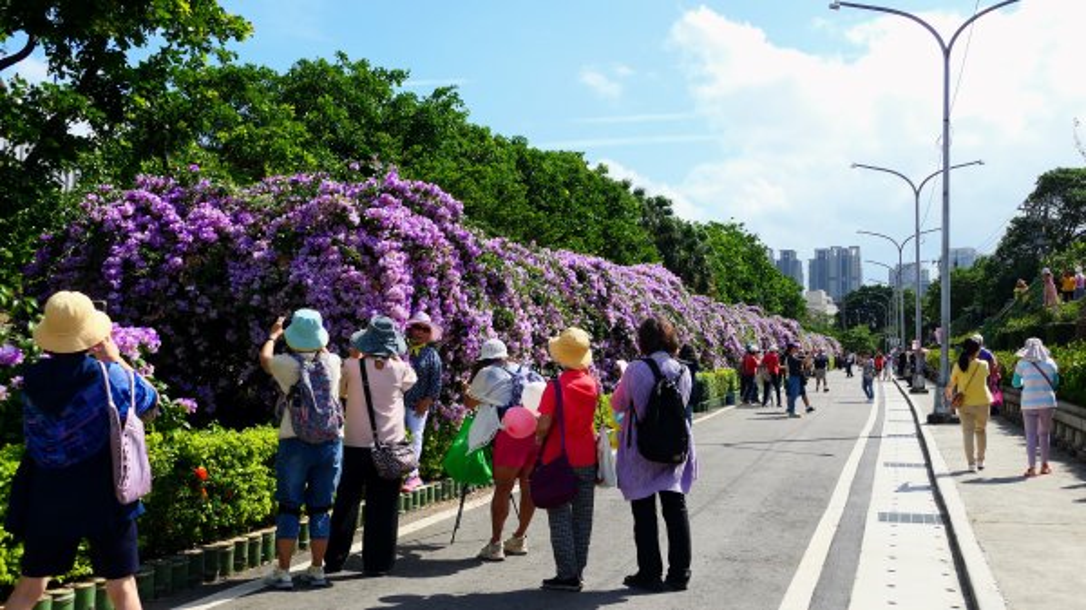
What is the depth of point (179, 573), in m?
6.96
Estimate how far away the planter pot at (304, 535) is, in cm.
856.2
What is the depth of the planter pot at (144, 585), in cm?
664.8
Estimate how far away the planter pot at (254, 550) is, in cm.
780.5
